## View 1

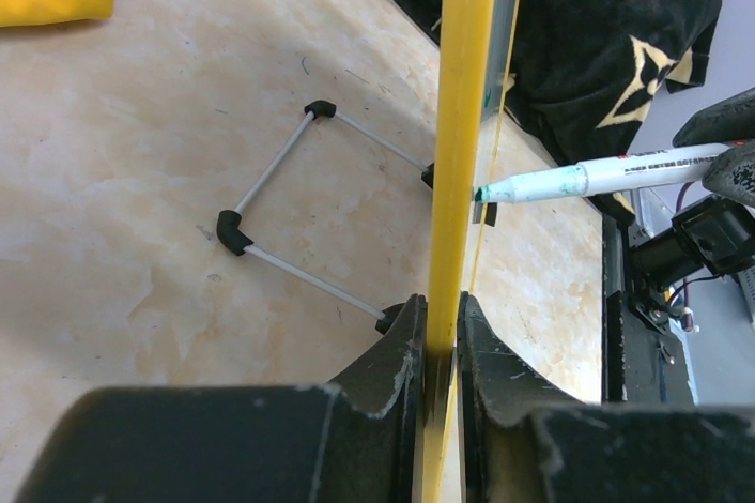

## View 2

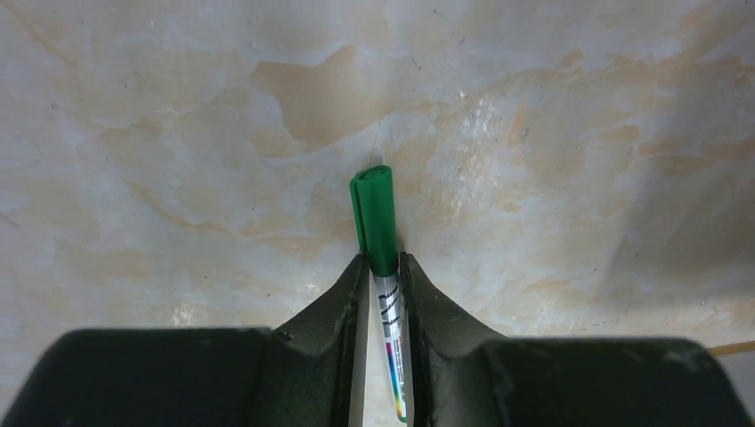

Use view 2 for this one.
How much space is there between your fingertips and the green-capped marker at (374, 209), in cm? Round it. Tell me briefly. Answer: About 3 cm.
